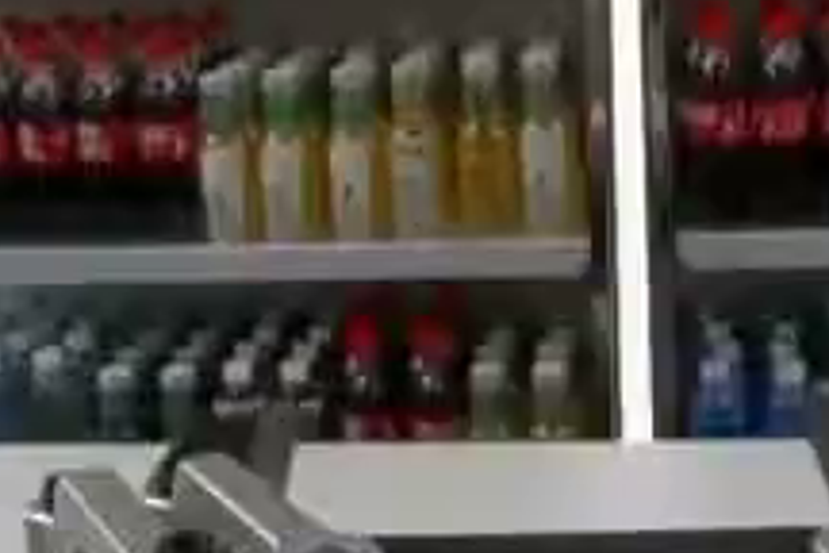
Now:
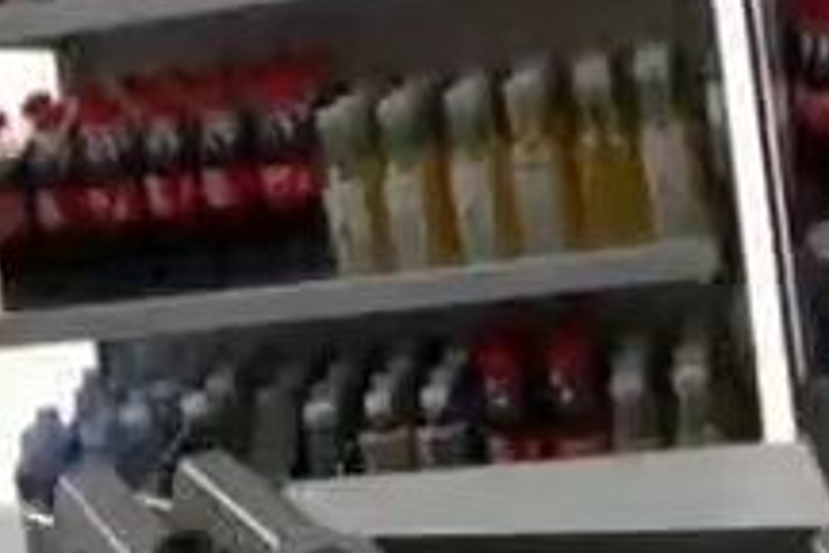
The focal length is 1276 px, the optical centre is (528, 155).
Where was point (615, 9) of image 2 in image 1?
[509, 2]
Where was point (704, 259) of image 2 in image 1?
[576, 257]
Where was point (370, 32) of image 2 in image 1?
out of view
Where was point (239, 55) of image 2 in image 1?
[128, 9]
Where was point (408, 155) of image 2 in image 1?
[290, 127]
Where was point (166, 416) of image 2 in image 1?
[21, 368]
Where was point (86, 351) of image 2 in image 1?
out of view
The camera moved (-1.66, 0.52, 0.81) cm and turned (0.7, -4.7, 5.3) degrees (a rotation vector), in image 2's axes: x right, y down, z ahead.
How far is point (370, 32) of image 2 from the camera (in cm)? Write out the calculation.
In image 1: out of view, so can't triangulate
Depth by eye ≈ 172.9 cm
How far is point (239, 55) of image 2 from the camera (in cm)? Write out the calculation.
In image 1: (128, 9)
Lens distortion: small
Without the rotation = (128, 9) rotated by (-0.7, 4.7, -5.3) degrees = (230, 60)
Shift in x = 230 - 239 = -9 px, too small to triangulate
Depth by eye ≈ 175.2 cm
